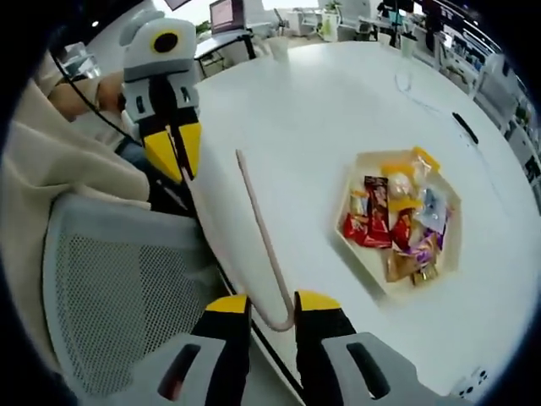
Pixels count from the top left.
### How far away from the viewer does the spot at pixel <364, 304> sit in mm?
173 millimetres

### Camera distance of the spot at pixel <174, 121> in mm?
131 millimetres

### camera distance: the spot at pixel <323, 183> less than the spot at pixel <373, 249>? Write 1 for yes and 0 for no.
0

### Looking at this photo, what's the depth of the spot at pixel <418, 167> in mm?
192 millimetres

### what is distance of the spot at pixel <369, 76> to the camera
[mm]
354 millimetres

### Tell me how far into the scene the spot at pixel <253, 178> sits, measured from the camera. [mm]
270 millimetres

